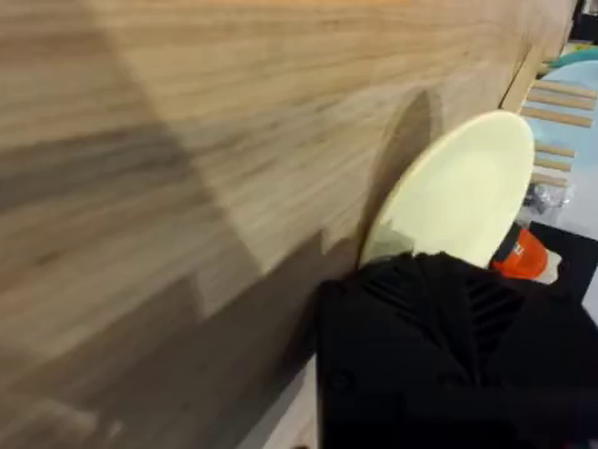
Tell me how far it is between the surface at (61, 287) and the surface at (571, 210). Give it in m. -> That's roughly 2.806 m.
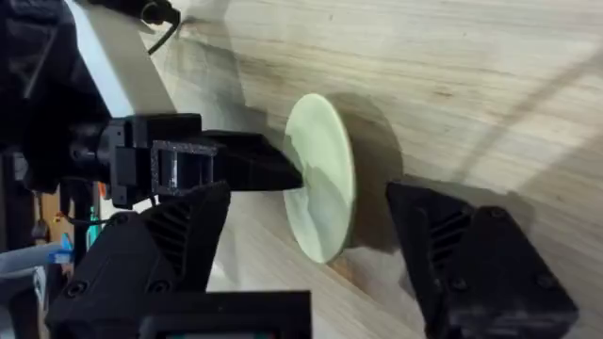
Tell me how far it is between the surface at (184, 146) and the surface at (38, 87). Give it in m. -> That's roughly 0.137 m.
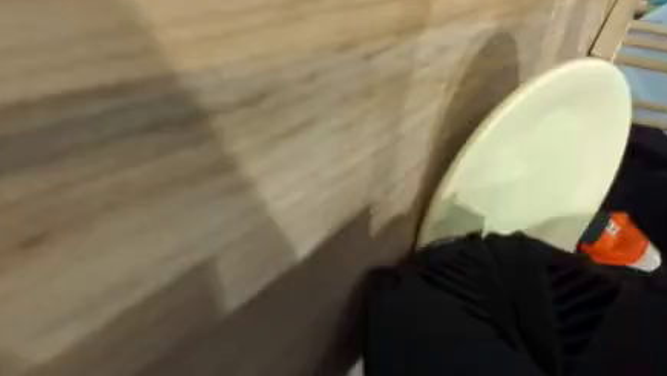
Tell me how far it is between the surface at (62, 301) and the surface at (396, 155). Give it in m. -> That's roughly 0.097 m.
